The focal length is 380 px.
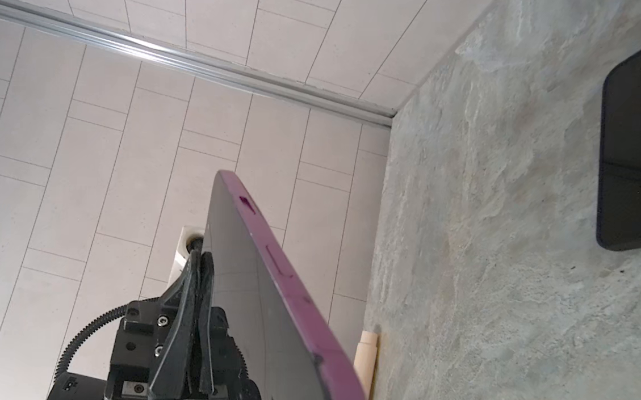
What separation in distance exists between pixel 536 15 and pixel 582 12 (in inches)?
2.97

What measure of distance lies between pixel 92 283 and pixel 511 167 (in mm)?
669

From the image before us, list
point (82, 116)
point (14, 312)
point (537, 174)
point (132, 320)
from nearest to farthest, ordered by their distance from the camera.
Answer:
1. point (132, 320)
2. point (537, 174)
3. point (14, 312)
4. point (82, 116)

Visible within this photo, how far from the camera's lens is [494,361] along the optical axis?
0.42 metres

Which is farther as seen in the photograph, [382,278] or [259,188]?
[259,188]

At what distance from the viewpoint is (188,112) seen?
80.1 cm

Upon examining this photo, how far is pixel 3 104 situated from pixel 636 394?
0.97 m

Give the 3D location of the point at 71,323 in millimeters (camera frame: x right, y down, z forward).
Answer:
(-458, 210, 601)

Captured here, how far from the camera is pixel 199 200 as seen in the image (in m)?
0.75

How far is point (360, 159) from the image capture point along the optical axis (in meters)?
0.90

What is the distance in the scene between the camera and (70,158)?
2.261 ft

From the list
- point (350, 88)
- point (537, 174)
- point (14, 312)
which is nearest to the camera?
point (537, 174)

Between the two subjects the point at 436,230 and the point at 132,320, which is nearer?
the point at 132,320

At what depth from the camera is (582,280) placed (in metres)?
0.37

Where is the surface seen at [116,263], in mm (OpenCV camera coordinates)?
(-392, 113, 660)

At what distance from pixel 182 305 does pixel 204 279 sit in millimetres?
19

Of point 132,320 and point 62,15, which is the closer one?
point 132,320

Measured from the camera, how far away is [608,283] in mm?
348

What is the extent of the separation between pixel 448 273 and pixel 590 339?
0.20 metres

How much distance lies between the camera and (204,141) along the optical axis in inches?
31.29

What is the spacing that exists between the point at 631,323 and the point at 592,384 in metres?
0.05

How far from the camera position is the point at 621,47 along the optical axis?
42.2 cm

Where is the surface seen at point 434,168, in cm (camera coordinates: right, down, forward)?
(16.3, -3.7, 65.4)
